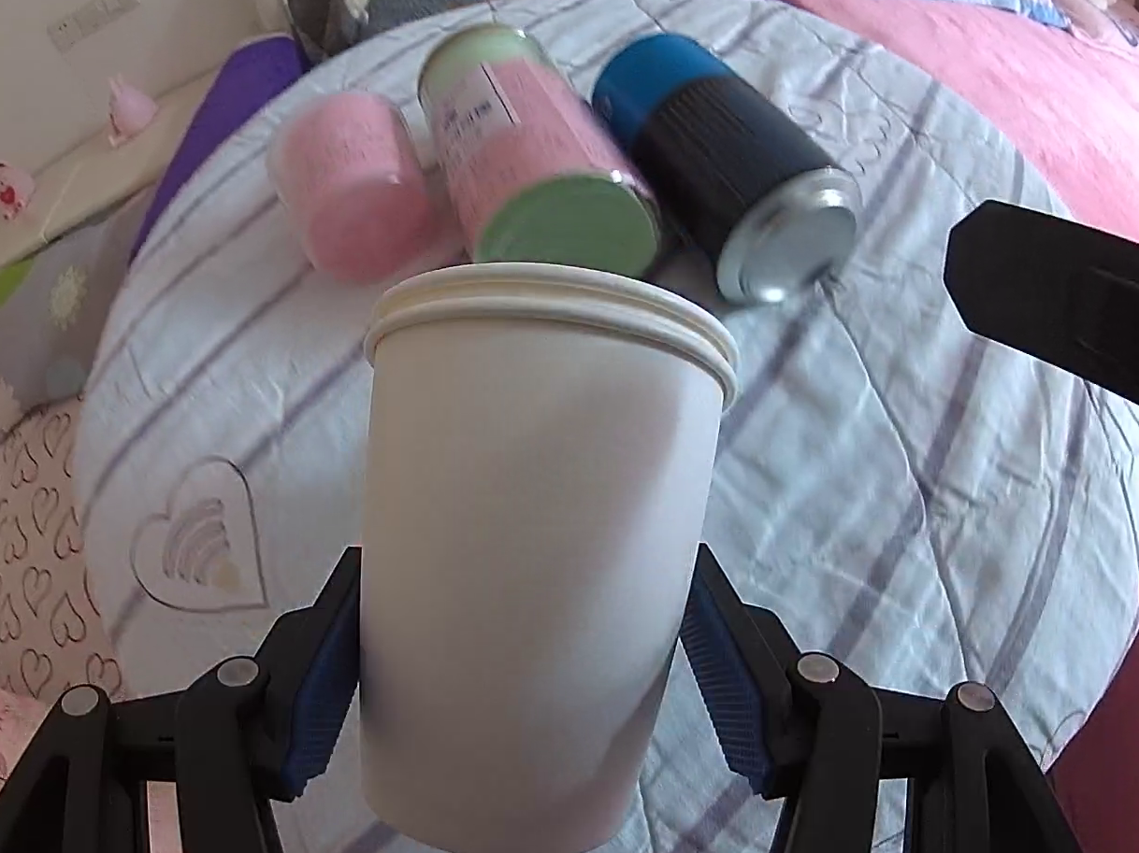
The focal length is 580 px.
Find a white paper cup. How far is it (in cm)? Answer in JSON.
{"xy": [547, 406], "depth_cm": 8.3}
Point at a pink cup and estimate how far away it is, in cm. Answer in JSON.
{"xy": [345, 170], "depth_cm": 20.0}
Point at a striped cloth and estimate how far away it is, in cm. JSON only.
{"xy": [932, 500], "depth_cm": 15.2}
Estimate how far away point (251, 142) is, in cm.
32.5
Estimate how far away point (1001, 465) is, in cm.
15.0
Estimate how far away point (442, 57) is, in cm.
22.3
